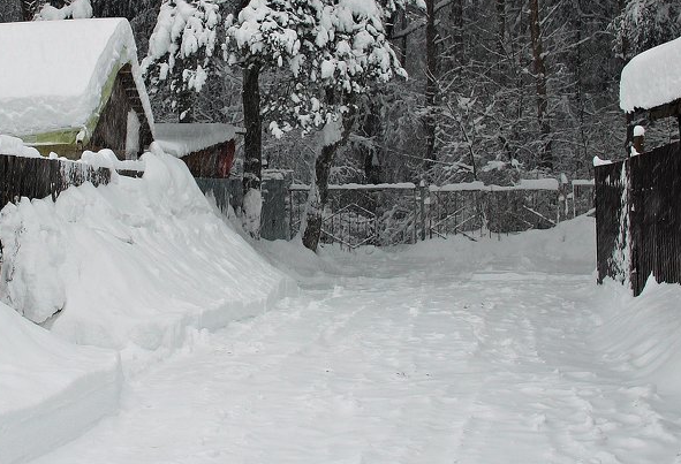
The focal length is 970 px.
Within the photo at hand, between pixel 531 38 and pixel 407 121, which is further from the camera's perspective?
pixel 407 121

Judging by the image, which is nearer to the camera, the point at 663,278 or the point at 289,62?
the point at 663,278

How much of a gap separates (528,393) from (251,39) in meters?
11.0

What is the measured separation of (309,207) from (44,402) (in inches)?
661

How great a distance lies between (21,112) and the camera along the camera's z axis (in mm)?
13329

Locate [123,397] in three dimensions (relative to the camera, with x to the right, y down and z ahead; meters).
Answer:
(-1.63, 1.25, 7.25)

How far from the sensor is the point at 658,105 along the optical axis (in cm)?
1111

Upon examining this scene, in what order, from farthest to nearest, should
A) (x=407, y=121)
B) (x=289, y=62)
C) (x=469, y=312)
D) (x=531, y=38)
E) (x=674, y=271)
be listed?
1. (x=407, y=121)
2. (x=531, y=38)
3. (x=289, y=62)
4. (x=469, y=312)
5. (x=674, y=271)

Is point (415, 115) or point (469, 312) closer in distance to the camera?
point (469, 312)

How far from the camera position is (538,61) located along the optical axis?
24935 mm

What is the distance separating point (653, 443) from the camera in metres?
6.12

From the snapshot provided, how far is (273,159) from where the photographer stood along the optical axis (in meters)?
33.0

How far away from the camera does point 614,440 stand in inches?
244

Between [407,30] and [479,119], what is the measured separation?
3222mm

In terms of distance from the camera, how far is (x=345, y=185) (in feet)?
84.7

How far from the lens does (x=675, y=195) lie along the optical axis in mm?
10677

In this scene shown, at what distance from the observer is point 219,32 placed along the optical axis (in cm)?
1784

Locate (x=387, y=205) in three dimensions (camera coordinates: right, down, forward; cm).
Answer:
(122, -72, 2602)

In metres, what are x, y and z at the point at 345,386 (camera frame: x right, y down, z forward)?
(0.02, 1.22, 7.82)

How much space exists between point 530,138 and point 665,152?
1670 centimetres

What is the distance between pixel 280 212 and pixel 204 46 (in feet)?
26.0

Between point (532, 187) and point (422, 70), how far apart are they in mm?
9464

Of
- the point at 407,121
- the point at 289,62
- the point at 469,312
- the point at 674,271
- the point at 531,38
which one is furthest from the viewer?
the point at 407,121
